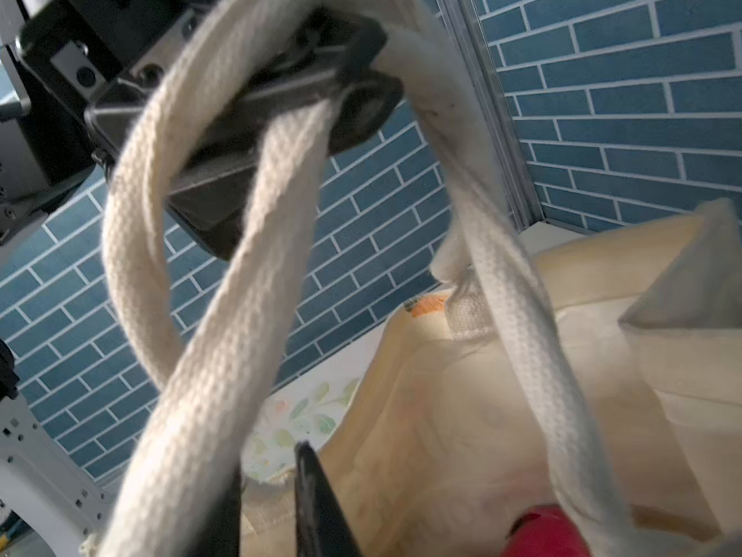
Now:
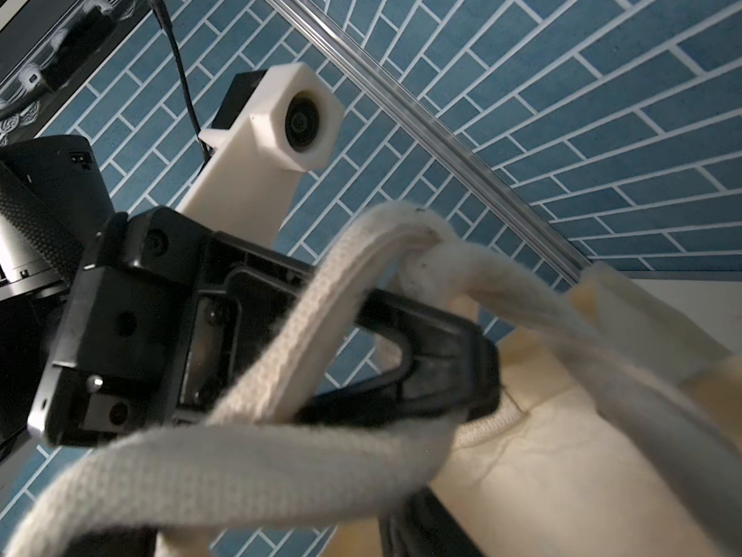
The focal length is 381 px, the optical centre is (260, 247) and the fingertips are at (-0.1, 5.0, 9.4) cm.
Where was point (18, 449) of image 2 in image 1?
[45, 216]
